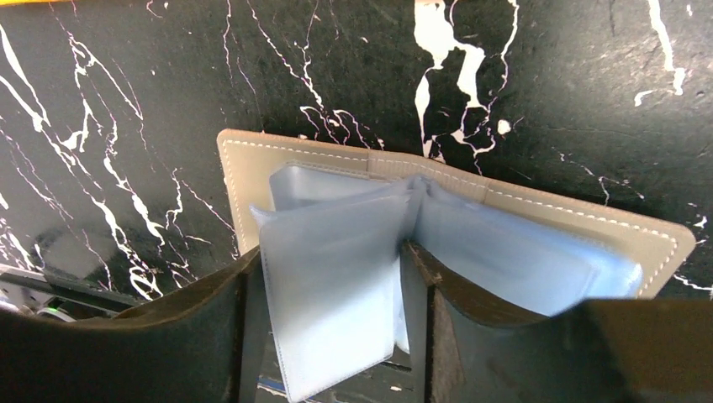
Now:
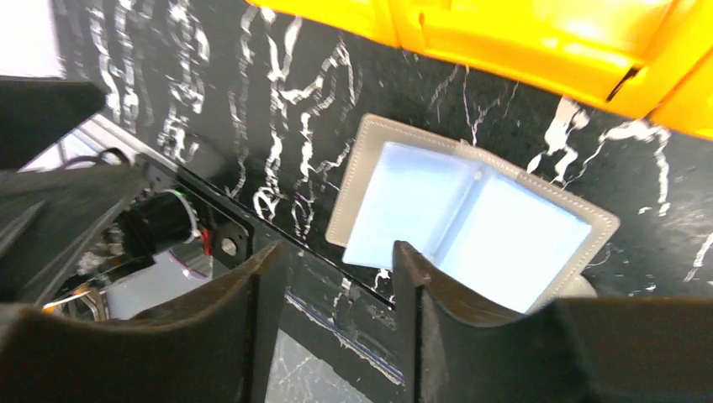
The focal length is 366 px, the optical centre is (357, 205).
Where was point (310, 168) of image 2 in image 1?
[157, 226]
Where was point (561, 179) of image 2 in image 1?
[476, 103]
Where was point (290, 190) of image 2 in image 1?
[157, 260]
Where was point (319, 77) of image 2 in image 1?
[83, 100]
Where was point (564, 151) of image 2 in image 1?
[460, 51]
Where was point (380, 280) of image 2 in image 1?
hidden
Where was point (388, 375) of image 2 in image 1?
out of view
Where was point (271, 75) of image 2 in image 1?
[36, 126]
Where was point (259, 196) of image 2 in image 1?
[134, 279]
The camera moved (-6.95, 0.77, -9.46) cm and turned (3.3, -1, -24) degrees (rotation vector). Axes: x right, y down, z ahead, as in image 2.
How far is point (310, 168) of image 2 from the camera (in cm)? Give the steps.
In image 1: (157, 226)
Lens distortion: small
With the camera's turn undone = (157, 226) rotated by (-3.3, 1, 24) degrees = (170, 165)
Disparity in x = 170 - 310 = -140 px
Pixels from centre = 170 - 357 = -187 px
Depth = (focal length × move right - pixels from centre × move ahead) / disparity = (366 × (-6.95) - (-187) × (-9.46)) / (-140) = (-2543.7 - 1769.02) / (-140) = -4312.72 / (-140) = 30.8 cm
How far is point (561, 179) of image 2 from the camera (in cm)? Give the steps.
In image 1: (476, 103)
Lens distortion: small
With the camera's turn undone = (476, 103) rotated by (-3.3, 1, 24) degrees = (509, 182)
Disparity in x = 509 - 561 = -52 px
Pixels from centre = 509 - 357 = 152 px
Depth = (focal length × move right - pixels from centre × move ahead) / disparity = (366 × (-6.95) - 152 × (-9.46)) / (-52) = (-2543.7 - (-1437.92)) / (-52) = -1105.78 / (-52) = 21.3 cm
